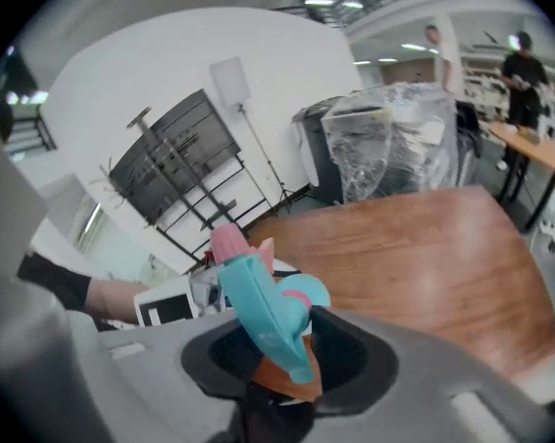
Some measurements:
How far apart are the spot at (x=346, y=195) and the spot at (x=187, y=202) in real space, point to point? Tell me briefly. About 1.29m, straight-line.
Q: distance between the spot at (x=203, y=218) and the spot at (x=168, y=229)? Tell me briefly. My estimate is 0.57m.
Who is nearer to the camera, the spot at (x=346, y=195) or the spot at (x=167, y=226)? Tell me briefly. the spot at (x=346, y=195)
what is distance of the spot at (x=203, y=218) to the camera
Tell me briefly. Approximately 1.33m.
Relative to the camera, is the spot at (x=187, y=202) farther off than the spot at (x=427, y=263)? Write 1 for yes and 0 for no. 1
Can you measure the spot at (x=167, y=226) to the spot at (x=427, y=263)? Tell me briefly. Roughly 1.99m in a straight line.
